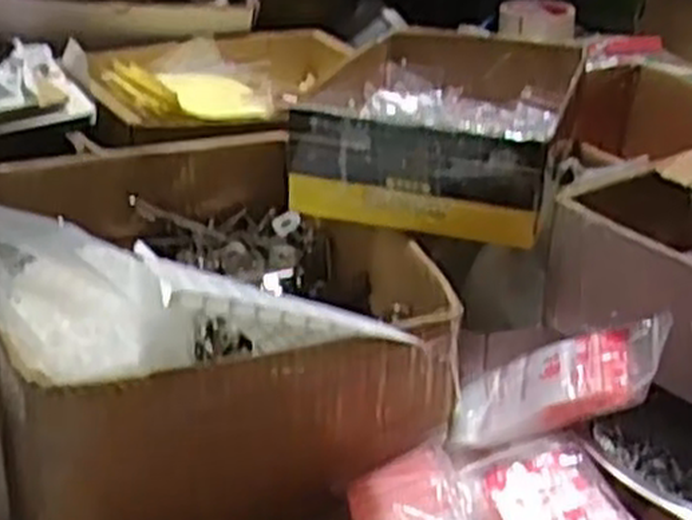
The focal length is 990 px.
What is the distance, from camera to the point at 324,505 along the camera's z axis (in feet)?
1.857

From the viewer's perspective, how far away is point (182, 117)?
89.4cm

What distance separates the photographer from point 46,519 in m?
0.523

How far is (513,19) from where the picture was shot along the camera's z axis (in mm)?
1290

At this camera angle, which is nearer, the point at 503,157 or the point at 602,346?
the point at 602,346

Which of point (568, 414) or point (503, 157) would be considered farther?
point (503, 157)

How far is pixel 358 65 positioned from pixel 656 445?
0.392 m

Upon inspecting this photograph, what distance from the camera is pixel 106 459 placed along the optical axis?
20.31 inches

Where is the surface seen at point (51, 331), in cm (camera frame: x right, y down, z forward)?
(-17.0, 4.1, 57.8)

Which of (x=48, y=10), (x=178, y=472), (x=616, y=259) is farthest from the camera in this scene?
(x=48, y=10)

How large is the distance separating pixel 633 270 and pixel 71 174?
0.430 meters

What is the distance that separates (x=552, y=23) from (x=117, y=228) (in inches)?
27.89

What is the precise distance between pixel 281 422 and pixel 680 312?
0.804 feet

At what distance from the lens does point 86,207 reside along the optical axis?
2.570 ft

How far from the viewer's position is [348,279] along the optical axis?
2.458 ft

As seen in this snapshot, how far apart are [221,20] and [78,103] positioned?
292 millimetres

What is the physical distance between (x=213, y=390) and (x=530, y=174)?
0.258 m

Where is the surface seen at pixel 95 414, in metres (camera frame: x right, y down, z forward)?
(-0.126, 0.078, 0.502)

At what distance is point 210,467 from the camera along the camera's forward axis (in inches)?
21.13

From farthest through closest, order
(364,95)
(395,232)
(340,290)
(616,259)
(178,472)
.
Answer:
(364,95), (340,290), (395,232), (616,259), (178,472)

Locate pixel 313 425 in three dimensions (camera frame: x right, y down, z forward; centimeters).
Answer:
(-1.8, 9.2, 55.2)

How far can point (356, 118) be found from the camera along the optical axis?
2.167 ft

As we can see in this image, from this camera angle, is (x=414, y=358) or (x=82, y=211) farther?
(x=82, y=211)
